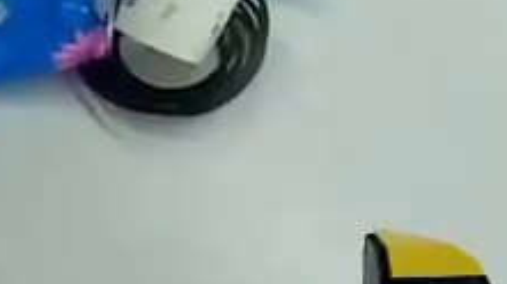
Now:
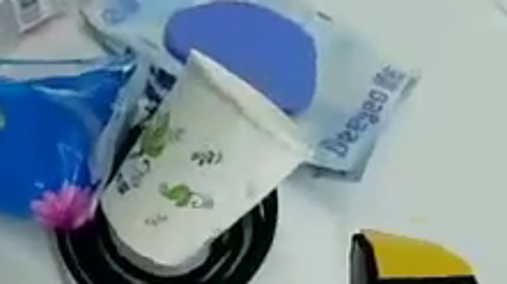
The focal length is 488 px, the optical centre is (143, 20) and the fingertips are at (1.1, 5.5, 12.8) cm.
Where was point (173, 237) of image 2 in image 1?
[184, 26]
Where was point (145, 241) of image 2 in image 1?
[162, 36]
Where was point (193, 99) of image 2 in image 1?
out of view
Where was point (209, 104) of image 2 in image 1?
out of view
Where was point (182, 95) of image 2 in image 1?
out of view
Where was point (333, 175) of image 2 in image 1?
out of view
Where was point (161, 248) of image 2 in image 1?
[177, 40]
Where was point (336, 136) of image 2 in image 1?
out of view
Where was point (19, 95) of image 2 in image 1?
out of view
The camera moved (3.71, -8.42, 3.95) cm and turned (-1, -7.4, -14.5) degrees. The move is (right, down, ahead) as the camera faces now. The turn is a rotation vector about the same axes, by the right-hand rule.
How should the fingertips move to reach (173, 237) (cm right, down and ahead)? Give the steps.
Same point in image 1: (184, 26)
Lens distortion: too large to triangulate
Depth by eye ≈ 19.0 cm
Right of the camera ≈ 1.2 cm
Down from the camera ≈ 9.1 cm
From the fingertips = (right, down, depth) - fingertips = (1.2, 9.1, 19.0) - (1.1, 5.5, 12.8) = (0.1, 3.6, 6.2) cm
Between the fingers? no
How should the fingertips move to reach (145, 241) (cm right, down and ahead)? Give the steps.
Same point in image 1: (162, 36)
Lens distortion: too large to triangulate
Depth by eye ≈ 19.3 cm
Right of the camera ≈ 0.1 cm
Down from the camera ≈ 9.5 cm
From the fingertips = (right, down, depth) - fingertips = (0.1, 9.5, 19.3) - (1.1, 5.5, 12.8) = (-1.0, 4.0, 6.5) cm
Between the fingers? no
